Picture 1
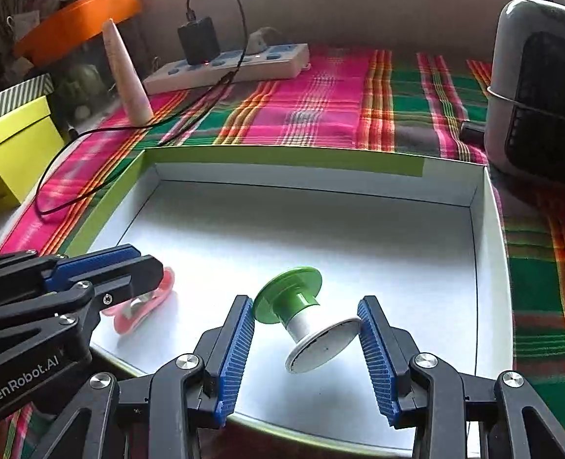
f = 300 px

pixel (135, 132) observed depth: 33.0 cm
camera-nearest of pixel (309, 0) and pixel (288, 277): pixel (288, 277)
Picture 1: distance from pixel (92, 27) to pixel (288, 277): 51.9 cm
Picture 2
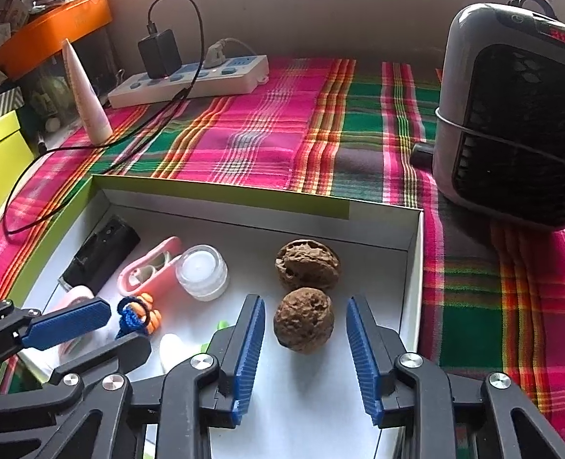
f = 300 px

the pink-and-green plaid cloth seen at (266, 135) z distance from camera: 25.8 cm
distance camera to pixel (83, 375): 9.6 cm
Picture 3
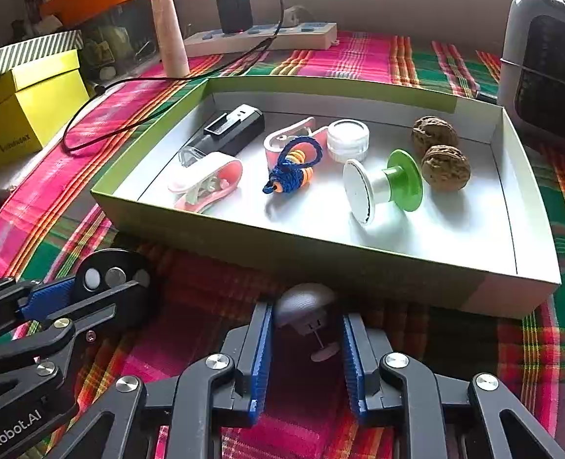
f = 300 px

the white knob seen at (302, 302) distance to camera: 10.7 cm
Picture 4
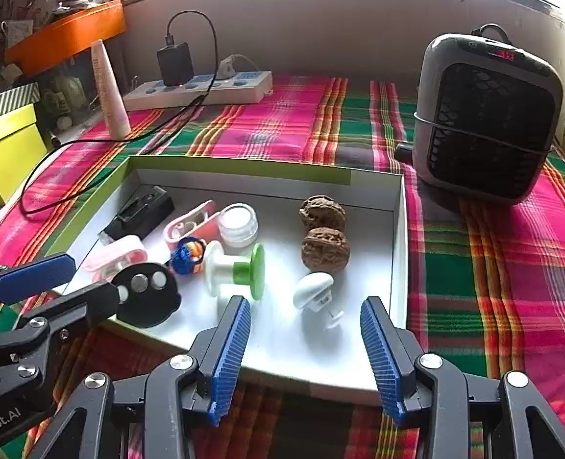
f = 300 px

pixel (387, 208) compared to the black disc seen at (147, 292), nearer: the black disc seen at (147, 292)
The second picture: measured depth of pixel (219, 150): 25.5 cm
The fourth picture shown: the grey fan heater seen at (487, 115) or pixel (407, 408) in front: pixel (407, 408)
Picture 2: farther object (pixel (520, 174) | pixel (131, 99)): pixel (131, 99)
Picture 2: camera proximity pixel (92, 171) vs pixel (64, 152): pixel (92, 171)
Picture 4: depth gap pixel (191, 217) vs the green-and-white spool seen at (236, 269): 4.8 cm
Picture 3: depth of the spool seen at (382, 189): 13.8 cm
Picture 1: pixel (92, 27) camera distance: 33.4 cm
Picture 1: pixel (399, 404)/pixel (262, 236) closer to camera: pixel (399, 404)
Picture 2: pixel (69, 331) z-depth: 12.8 cm
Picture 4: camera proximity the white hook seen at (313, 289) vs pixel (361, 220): the white hook seen at (313, 289)
